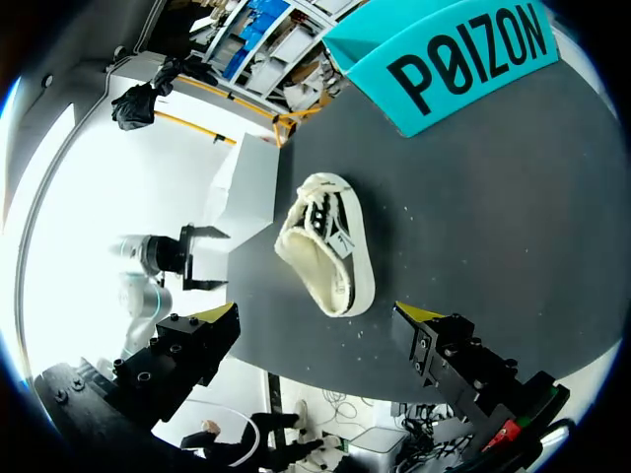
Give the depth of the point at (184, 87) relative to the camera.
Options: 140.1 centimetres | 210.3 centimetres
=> 140.1 centimetres
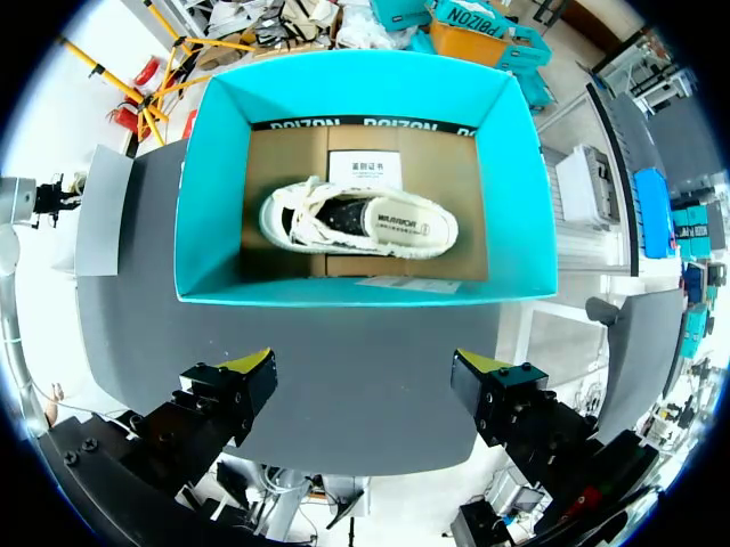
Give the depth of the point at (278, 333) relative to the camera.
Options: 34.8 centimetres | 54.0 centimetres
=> 34.8 centimetres
